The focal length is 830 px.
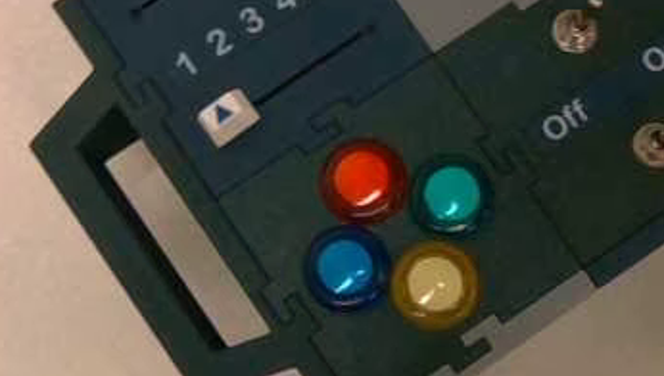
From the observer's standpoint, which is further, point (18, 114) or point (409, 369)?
point (18, 114)

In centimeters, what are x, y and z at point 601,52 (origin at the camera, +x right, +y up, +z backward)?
(10.4, 5.2, -31.6)

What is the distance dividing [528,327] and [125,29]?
0.190 m

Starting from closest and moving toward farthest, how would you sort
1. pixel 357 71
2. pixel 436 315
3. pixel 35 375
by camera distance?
pixel 436 315 < pixel 357 71 < pixel 35 375

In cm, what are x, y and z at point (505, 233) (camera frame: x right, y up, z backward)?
(6.6, -1.7, -30.7)

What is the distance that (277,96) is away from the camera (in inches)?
12.86

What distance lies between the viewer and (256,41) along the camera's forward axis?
332mm

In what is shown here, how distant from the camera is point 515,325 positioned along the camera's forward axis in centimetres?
30.1

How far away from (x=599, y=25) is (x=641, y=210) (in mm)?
73

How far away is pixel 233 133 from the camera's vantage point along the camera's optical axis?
0.320 metres

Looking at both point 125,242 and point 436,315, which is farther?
point 125,242

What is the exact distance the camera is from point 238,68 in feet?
1.084

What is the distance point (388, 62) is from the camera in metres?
0.324

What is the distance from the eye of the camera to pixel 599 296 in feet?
1.235

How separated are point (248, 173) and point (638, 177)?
0.147 m

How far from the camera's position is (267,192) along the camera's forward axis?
32.0 centimetres

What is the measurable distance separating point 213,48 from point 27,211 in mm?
145

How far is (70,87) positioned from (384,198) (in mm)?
193

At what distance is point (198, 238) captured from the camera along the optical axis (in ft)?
1.314

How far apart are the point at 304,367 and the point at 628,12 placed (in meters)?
0.183

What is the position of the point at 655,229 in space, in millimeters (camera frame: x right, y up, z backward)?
(122, -15, -302)

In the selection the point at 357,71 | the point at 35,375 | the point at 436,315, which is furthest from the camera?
the point at 35,375

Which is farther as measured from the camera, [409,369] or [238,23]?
[238,23]
